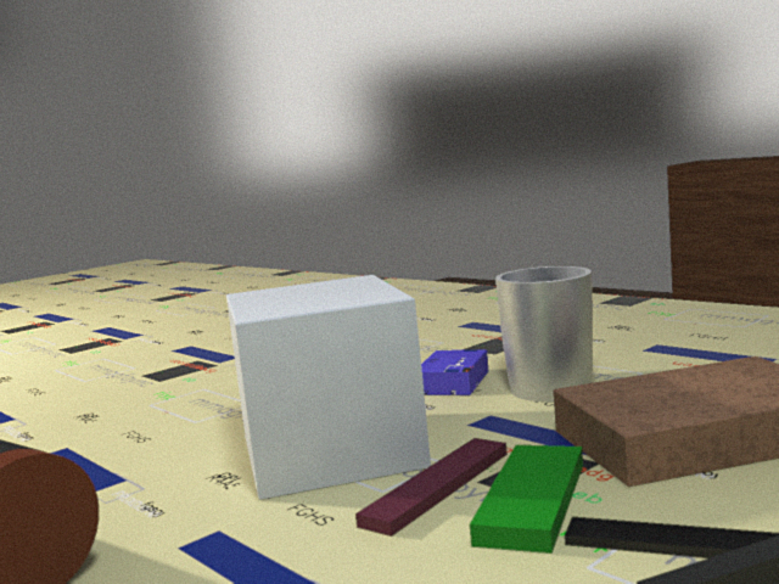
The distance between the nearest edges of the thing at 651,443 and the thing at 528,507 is 0.7 centimetres.
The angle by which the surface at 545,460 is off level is 0°.
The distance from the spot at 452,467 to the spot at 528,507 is 6.9 centimetres.
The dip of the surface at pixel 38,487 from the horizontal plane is 90°.
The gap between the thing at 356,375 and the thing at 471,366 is 4.3 centimetres.
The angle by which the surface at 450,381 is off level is 90°.
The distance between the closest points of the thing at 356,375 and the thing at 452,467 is 0.8 centimetres.
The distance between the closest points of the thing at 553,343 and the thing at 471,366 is 2.3 centimetres.
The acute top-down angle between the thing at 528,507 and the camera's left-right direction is 69°.
